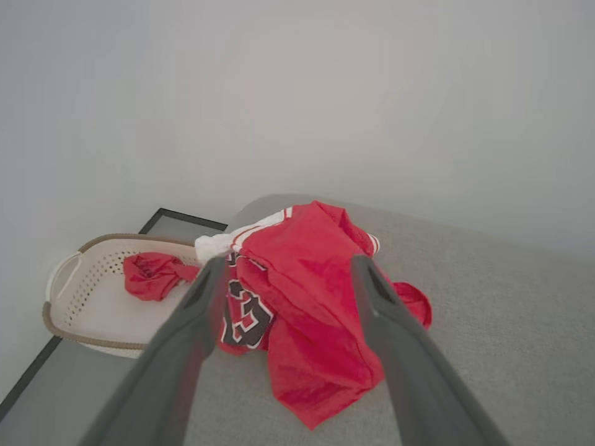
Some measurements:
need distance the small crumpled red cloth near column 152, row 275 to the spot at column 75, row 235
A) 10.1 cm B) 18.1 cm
B)

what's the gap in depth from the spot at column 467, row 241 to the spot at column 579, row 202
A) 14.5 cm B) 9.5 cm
B)

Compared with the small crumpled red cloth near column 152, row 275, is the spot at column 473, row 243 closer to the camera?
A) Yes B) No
A)

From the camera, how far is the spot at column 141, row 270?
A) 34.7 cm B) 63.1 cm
B)

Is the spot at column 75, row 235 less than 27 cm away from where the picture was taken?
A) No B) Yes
A)

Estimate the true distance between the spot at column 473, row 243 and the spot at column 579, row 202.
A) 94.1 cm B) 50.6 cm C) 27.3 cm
C)

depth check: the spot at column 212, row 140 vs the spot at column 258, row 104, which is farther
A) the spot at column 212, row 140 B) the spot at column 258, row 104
A)

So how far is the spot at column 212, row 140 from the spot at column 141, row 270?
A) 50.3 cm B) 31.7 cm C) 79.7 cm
B)

